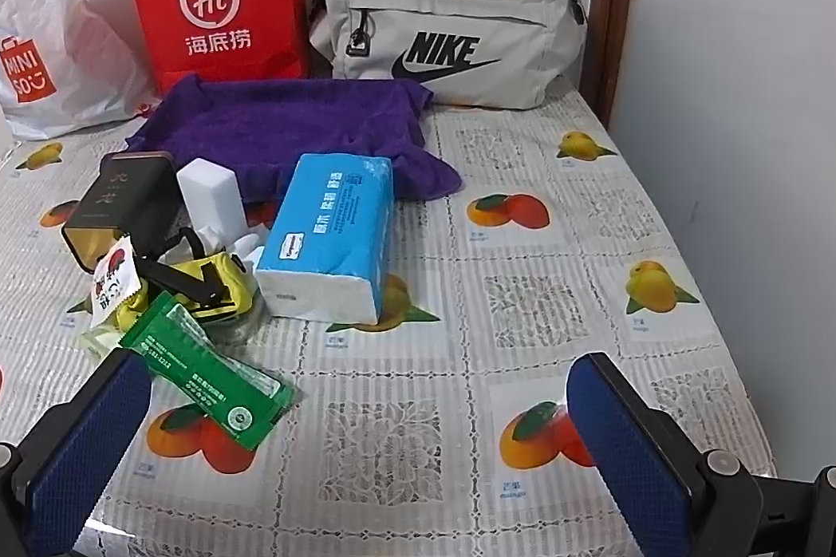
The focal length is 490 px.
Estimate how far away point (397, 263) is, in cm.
43.0
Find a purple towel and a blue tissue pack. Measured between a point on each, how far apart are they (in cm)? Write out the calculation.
Purple towel: at (254, 128), depth ≈ 61.7 cm
Blue tissue pack: at (320, 269), depth ≈ 35.3 cm
Offset in the image plane ≈ 18.3 cm
Depth offset = 61.7 - 35.3 = 26.4 cm
Distance = √(offset in the image plane² + depth offset²) = √(18.3² + 26.4²) = 32.1 cm
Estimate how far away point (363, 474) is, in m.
0.28
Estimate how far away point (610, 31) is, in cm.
71.4
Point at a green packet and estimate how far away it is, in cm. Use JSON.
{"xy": [245, 399], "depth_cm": 32.0}
